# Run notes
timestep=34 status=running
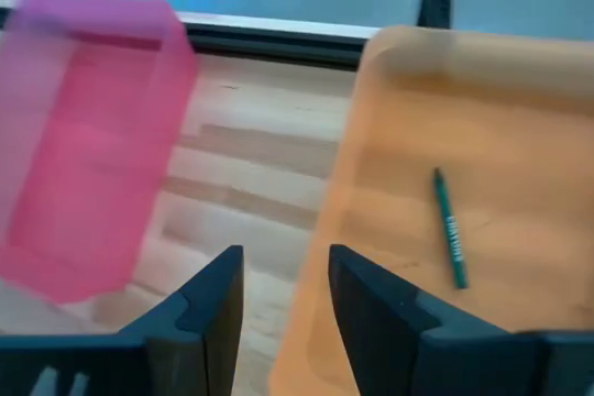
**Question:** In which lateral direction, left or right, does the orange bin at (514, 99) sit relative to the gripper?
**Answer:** Right.

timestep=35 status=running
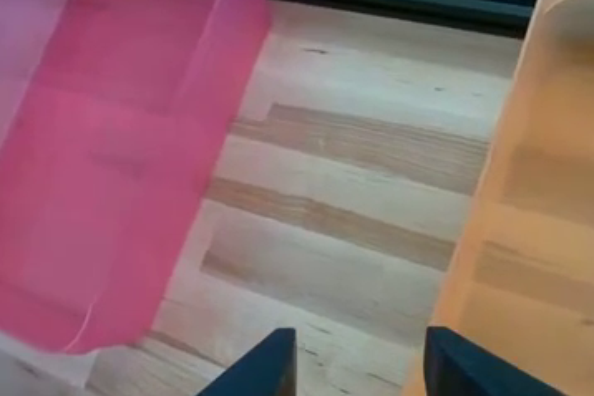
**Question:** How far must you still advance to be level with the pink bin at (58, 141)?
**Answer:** Approx. 278 mm.

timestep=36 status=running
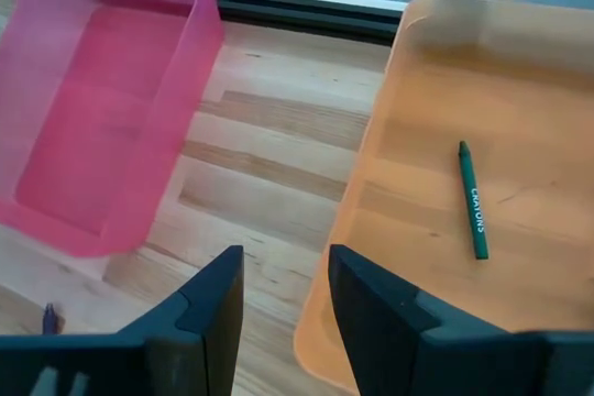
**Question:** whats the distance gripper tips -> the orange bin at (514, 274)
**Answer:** About 223 mm.

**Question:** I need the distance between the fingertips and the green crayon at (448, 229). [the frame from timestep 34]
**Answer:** The gap is 196 mm.

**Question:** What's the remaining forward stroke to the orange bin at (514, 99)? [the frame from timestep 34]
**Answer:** Something like 180 mm.

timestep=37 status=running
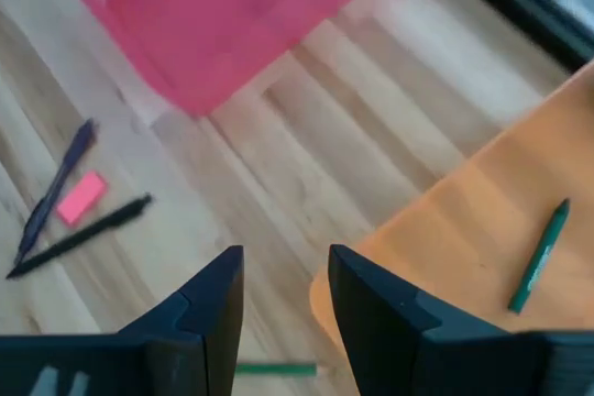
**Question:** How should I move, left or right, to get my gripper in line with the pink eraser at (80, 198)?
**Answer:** Left for the pink eraser at (80, 198).

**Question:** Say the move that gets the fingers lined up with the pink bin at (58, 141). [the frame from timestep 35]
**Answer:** 187 mm left and 1 mm up, then it's aligned.

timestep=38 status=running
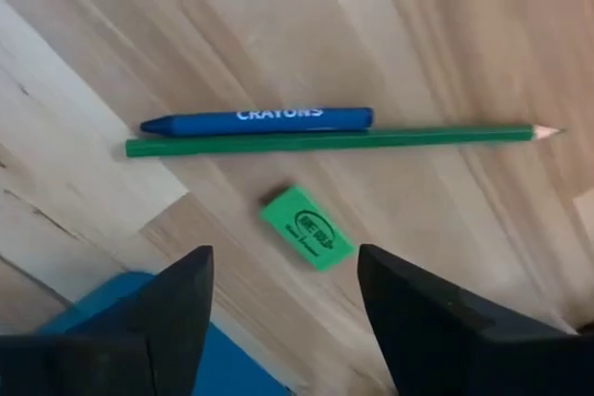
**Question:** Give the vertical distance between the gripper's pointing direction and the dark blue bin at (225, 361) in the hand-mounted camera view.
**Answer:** Just 98 mm down.

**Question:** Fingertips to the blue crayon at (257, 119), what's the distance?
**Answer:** roughly 56 mm

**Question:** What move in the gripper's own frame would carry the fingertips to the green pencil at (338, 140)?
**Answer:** About 22 mm right, 28 mm up and 45 mm forward.

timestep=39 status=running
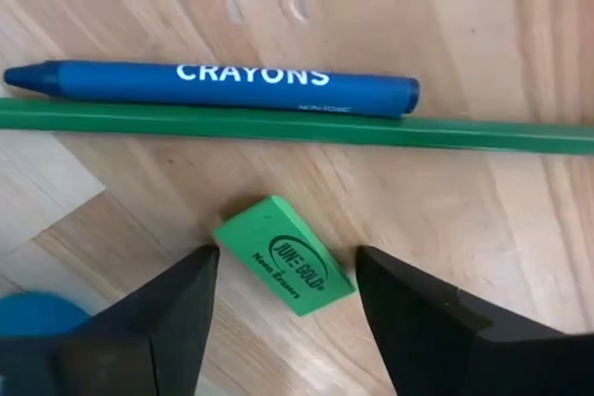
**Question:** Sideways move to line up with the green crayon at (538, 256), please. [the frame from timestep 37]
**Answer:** Just about 184 mm right.

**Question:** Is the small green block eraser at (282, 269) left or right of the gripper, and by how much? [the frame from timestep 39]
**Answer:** Approximately 3 mm left.

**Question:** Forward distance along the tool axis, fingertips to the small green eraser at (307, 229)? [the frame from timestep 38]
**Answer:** It's 49 mm.

